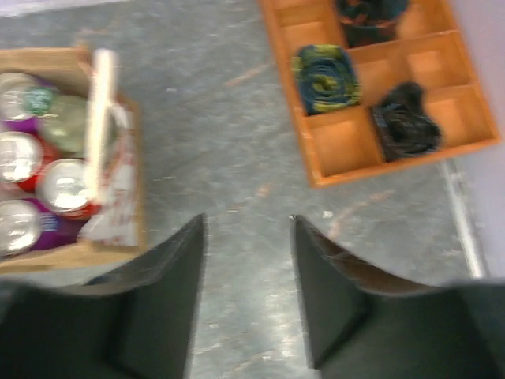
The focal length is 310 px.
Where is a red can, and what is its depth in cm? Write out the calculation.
Position in the image: (25, 154)
Endpoints: (29, 133), (29, 192)
Apparent size = 192 - 133 = 59 px
Real size ≈ 6.0 cm
Distance = focal length · real size / apparent size = 310 · 6.0 / 59 = 31.5 cm
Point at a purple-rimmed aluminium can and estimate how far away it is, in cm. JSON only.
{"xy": [18, 118], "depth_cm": 31.9}
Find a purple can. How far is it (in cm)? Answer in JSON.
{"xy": [28, 227], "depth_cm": 30.0}
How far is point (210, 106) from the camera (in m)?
0.449
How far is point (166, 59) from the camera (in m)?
0.458
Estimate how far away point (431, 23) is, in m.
0.467
